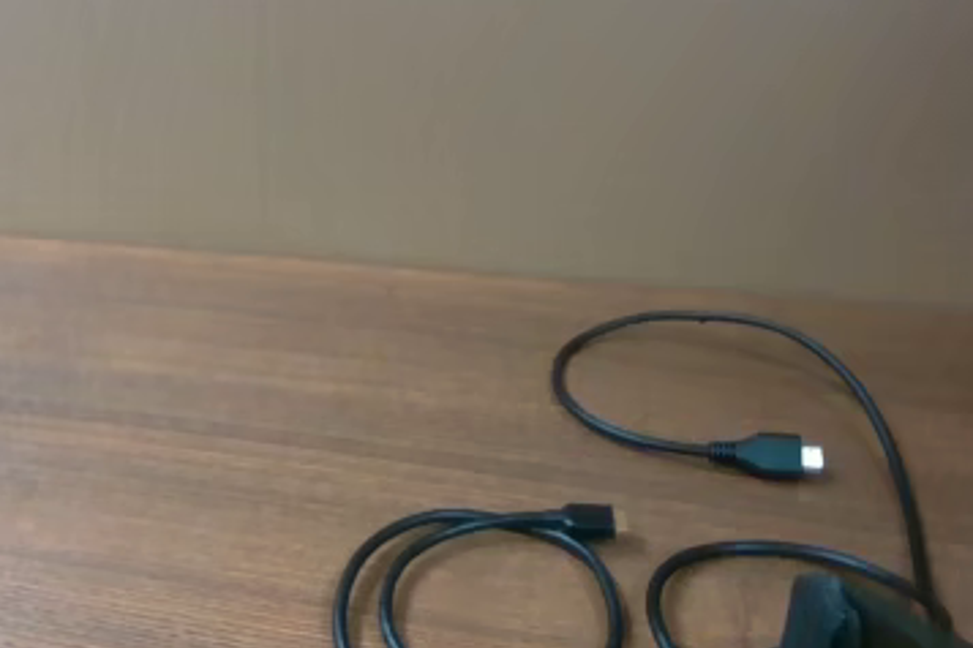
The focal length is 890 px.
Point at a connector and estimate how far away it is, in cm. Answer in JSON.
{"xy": [772, 456], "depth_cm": 41.3}
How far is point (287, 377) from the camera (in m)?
0.503
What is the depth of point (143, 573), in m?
0.360
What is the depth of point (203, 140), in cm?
63.7
